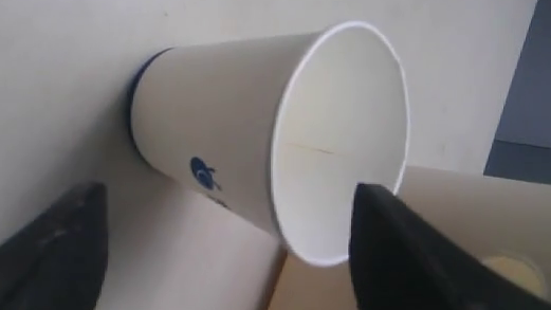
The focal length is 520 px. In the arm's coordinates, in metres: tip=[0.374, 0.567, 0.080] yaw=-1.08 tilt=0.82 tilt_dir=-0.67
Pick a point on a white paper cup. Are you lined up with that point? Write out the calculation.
White paper cup: pixel (227, 128)
Where the gripper would land if it went straight down: (54, 159)
Gap right in the picture ≈ 0.026 m
Gap up in the picture ≈ 0.015 m
Picture right, in the arm's axes = (cos(yaw), sin(yaw)) = (cos(-1.08), sin(-1.08)) = (0.471, -0.882)
Picture up, in the arm's axes = (-sin(yaw), cos(yaw)) = (0.882, 0.471)
Move = gap right × picture right + gap up × picture up = 0.026 × (0.471, -0.882) + 0.015 × (0.882, 0.471) = (0.025, -0.016) m
Target = tip + move = (0.374, 0.567) + (0.025, -0.016) = (0.399, 0.551) m
Length of the move = √(0.025² + (-0.016)²) = 0.030 m
Lined up (within 0.02 m)? 0.030 ≥ 0.02, so no
